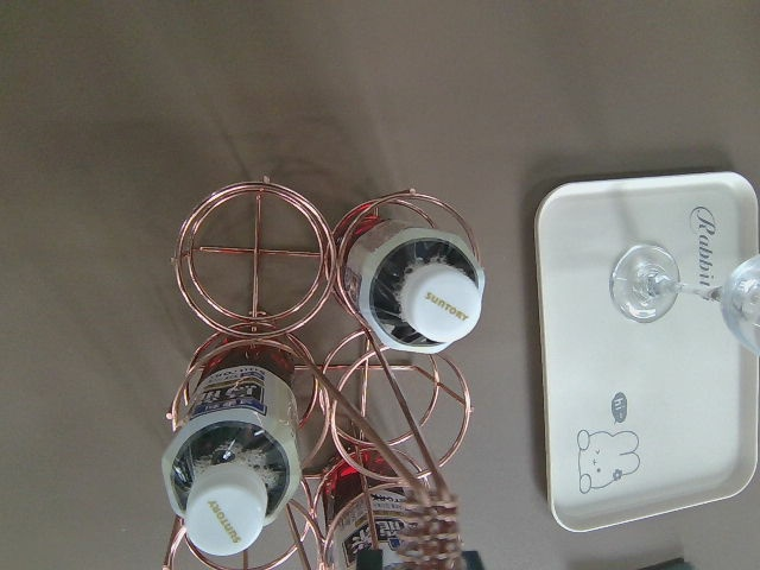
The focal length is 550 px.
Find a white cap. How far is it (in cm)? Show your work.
Position in the image: (226, 511)
Edges: (188, 502), (264, 516)
Apparent size = sqrt((264 - 188)^2 + (516 - 502)^2) = 77 px
True size: about 2.9 cm
Distance = focal length * true size / apparent size = 550 * 2.9 / 77 = 20.7 cm
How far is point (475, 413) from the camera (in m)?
0.470
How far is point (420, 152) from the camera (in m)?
0.437
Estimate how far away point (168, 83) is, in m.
0.390
